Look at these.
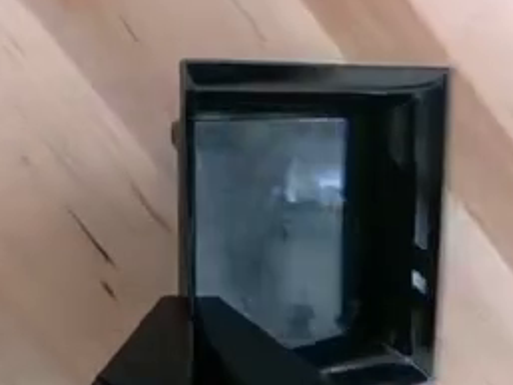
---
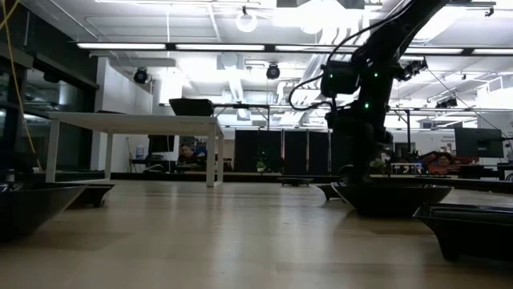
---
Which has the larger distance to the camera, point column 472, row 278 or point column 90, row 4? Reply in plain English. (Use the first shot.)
That's point column 472, row 278.
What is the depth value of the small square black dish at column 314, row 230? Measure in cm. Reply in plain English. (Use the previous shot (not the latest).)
Looks like 13.9 centimetres.
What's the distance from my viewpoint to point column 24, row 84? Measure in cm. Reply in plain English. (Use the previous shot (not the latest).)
Roughly 12.5 centimetres from the viewpoint.
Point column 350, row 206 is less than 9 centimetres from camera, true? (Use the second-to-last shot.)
No
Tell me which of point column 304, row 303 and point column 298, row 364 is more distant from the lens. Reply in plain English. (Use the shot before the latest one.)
Point column 304, row 303.
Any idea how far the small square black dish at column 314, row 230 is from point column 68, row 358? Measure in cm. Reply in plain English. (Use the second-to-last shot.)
Looks like 5.8 centimetres.
